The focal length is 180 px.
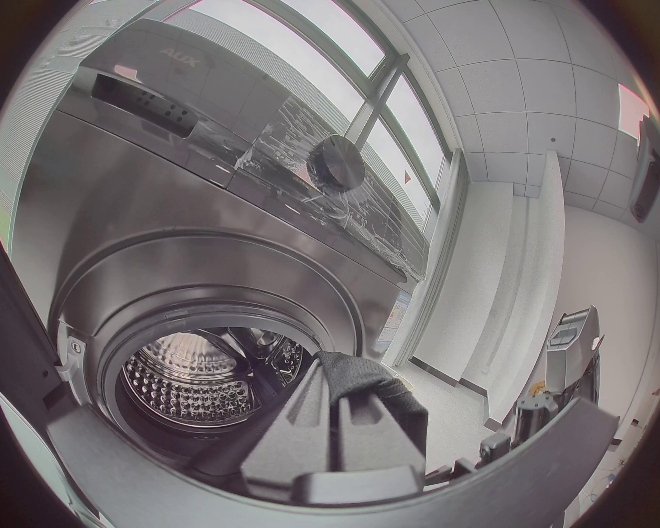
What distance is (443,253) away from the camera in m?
1.871

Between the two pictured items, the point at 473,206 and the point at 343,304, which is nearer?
the point at 343,304

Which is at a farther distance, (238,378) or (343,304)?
(238,378)

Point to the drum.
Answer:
(185, 386)

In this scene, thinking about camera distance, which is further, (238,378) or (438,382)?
(438,382)

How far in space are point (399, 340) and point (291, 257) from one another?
190.5cm

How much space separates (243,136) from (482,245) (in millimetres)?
2735

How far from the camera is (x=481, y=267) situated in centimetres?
183.7

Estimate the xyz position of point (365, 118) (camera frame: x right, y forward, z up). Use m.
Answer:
(0.236, 0.967, 0.967)

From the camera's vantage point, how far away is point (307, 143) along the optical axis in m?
0.145

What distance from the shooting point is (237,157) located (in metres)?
0.115

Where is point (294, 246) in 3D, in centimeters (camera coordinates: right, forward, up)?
(-3.4, 17.0, 1.6)

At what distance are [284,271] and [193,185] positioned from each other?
112 mm

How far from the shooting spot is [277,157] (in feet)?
0.422

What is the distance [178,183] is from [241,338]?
0.469m

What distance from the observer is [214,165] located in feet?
0.356

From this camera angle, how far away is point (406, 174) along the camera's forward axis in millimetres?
1521

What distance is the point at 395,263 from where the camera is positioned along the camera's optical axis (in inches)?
10.75
